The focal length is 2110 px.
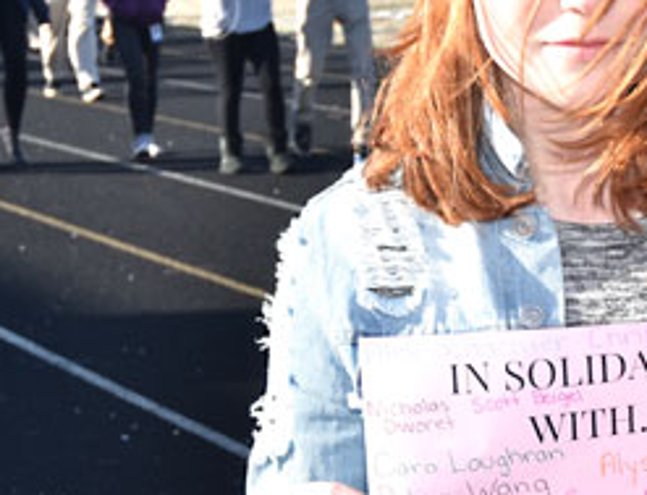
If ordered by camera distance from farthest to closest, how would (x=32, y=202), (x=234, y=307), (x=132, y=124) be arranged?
1. (x=132, y=124)
2. (x=32, y=202)
3. (x=234, y=307)

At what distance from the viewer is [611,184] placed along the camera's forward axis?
6.85ft

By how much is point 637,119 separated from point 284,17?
2449 cm

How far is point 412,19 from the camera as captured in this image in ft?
7.23

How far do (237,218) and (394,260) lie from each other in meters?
10.4

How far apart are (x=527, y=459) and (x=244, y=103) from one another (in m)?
16.0

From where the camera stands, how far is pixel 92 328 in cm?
967

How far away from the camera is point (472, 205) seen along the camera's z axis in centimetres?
207

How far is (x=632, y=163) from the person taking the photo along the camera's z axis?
6.75 feet

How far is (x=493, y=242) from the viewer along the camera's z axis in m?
2.08

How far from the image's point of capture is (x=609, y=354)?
1977 millimetres

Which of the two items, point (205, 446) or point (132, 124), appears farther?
point (132, 124)

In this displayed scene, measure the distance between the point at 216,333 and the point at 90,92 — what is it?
9210 millimetres

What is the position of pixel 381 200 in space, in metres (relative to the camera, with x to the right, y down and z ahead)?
(0.06, -0.05, 2.11)

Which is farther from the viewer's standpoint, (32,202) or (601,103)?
(32,202)

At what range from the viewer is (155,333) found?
31.2 feet

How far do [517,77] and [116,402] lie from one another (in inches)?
254

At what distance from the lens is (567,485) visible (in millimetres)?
2003

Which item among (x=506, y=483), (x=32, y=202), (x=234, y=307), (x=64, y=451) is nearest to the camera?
(x=506, y=483)

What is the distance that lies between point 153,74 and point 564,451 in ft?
43.6

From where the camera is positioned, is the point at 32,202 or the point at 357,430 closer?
the point at 357,430

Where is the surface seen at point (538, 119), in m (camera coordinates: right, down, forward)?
(0.21, -0.13, 2.11)

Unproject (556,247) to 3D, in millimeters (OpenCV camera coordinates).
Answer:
(228, 0, 2080)
